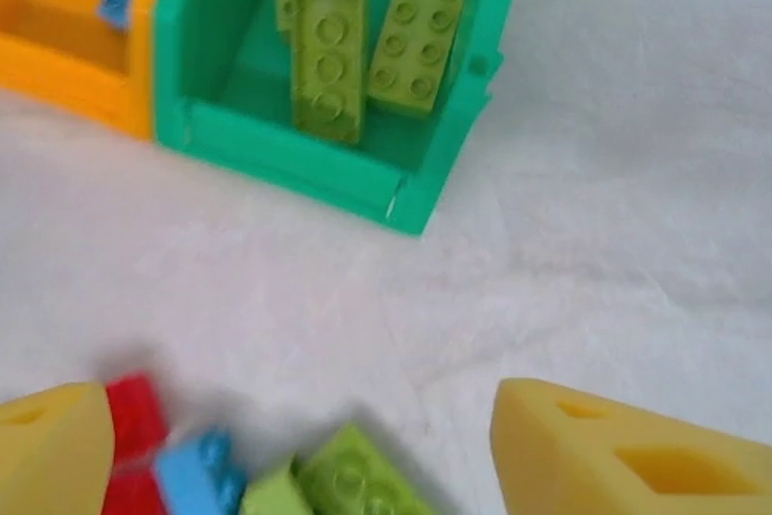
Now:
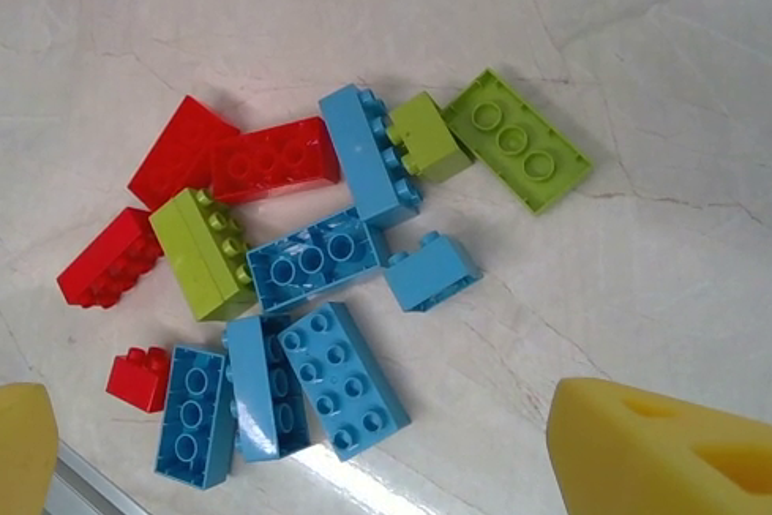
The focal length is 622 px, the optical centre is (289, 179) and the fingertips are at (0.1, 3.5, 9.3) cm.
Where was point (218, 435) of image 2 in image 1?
out of view
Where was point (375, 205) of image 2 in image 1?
out of view
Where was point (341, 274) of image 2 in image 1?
out of view
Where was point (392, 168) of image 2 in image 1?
out of view
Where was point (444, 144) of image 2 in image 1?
out of view
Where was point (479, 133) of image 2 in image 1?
[339, 494]
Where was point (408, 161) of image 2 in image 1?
out of view
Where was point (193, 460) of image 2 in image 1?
out of view
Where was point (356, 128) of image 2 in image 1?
[201, 506]
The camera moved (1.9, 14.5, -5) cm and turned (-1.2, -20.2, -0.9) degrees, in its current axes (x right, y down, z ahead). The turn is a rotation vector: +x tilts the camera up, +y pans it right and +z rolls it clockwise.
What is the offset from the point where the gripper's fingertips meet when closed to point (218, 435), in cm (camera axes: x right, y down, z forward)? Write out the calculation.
In image 1: out of view, so can't triangulate
Depth by eye ≈ 30.0 cm
Right of the camera = (x - centre x) · depth / focal length = (218 - 289) · 30.0 / 622 = -3.4 cm
Down from the camera = (y - centre y) · depth / focal length = (435 - 179) · 30.0 / 622 = 12.3 cm
Offset = (right, down, depth) - fingertips = (-3.4, 12.3, 30.0) - (0.1, 3.5, 9.3) = (-3.5, 8.8, 20.7) cm
Between the fingers? no
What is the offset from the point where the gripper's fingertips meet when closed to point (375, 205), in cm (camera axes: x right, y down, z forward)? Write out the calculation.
In image 1: out of view, so can't triangulate
Depth by eye ≈ 27.4 cm
Right of the camera = (x - centre x) · depth / focal length = (375 - 289) · 27.4 / 622 = 3.8 cm
Down from the camera = (y - centre y) · depth / focal length = (205 - 179) · 27.4 / 622 = 1.1 cm
Offset = (right, down, depth) - fingertips = (3.8, 1.1, 27.4) - (0.1, 3.5, 9.3) = (3.7, -2.4, 18.1) cm
Between the fingers? no
